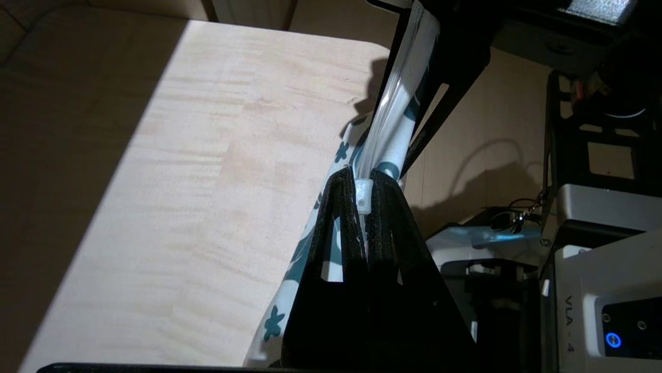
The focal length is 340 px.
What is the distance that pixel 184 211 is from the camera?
0.804 feet

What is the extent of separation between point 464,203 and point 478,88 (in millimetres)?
449

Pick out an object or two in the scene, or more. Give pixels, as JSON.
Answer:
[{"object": "zip slider", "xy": [363, 196]}]

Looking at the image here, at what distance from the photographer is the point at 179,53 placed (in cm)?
30.6

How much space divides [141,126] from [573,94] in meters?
0.567

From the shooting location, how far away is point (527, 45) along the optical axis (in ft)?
0.436

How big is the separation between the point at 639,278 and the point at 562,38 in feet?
0.951

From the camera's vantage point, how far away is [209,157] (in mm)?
263

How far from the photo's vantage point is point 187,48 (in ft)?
1.010

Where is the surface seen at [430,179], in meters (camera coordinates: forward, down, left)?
(1.053, -0.030, -0.305)

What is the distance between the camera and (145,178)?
0.256m

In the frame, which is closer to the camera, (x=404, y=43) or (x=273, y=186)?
(x=404, y=43)

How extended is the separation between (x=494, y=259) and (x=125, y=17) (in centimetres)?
76.8

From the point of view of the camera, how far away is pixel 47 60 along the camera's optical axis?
0.304 m

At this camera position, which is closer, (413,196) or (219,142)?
(219,142)

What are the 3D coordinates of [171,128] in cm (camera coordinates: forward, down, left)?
(27.4, -4.9, 13.0)

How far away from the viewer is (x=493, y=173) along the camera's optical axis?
106.9cm

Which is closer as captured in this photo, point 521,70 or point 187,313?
point 187,313
